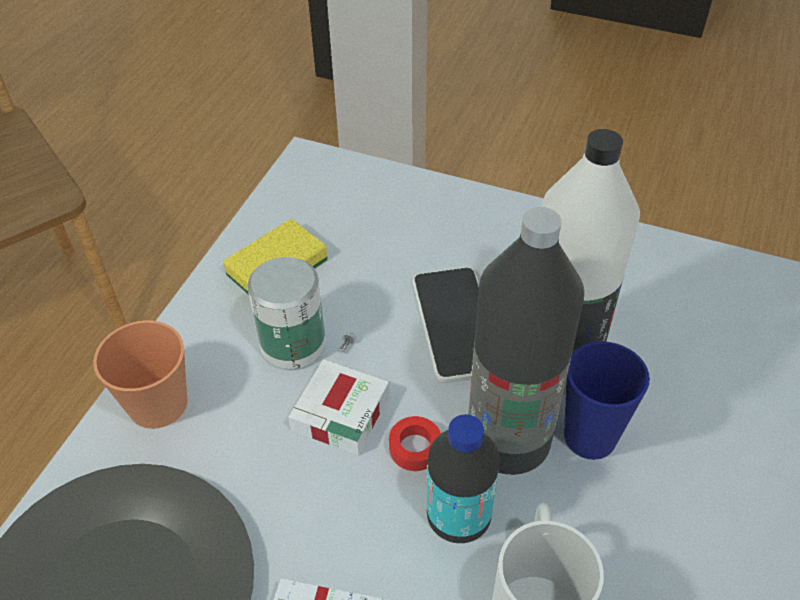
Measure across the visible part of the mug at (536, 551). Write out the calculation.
Actual size ≈ 7.7 cm
Endpoints: (501, 551), (596, 551)
Size in the image = 596 − 501 = 95 px
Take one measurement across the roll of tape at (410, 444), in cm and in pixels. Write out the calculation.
Actual size ≈ 5.6 cm
Endpoints: (402, 467), (420, 417)
Size in the image = √((420 − 402)² + (467 − 417)²) = 53 px
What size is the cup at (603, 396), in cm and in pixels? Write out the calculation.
Actual size ≈ 12.4 cm
Endpoints: (590, 459), (616, 343)
Size in the image = √((616 − 590)² + (459 − 343)²) = 119 px
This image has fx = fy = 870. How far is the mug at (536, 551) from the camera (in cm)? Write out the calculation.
Depth = focal length × actual size ÷ size in the image = 870 × 7.7 ÷ 95 = 70.5 cm
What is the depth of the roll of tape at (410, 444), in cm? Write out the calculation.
Depth = focal length × actual size ÷ size in the image = 870 × 5.6 ÷ 53 = 91.9 cm
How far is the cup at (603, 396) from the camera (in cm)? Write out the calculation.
Depth = focal length × actual size ÷ size in the image = 870 × 12.4 ÷ 119 = 90.7 cm
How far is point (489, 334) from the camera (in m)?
0.736
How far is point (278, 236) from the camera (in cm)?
106.9
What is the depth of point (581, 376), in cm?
87.1
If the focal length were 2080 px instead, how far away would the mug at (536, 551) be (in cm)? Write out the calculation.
Depth = focal length × actual size ÷ size in the image = 2080 × 7.7 ÷ 95 = 168.6 cm
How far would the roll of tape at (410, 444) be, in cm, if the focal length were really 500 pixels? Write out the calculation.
Depth = focal length × actual size ÷ size in the image = 500 × 5.6 ÷ 53 = 52.8 cm
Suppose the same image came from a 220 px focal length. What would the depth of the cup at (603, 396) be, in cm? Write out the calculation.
Depth = focal length × actual size ÷ size in the image = 220 × 12.4 ÷ 119 = 22.9 cm
